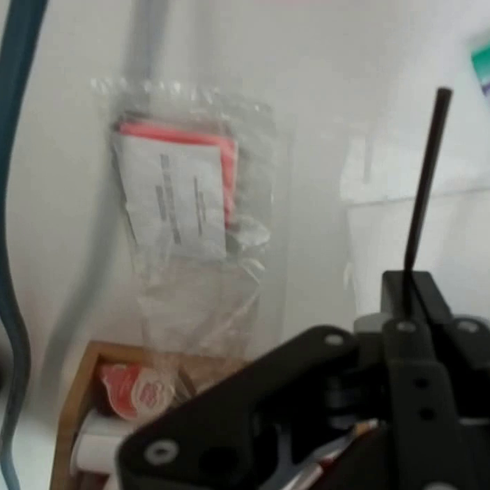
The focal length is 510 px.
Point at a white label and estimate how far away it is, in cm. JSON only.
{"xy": [171, 171], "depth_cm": 20.2}
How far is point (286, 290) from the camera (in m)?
0.263
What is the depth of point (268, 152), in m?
0.204
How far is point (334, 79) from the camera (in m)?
0.183
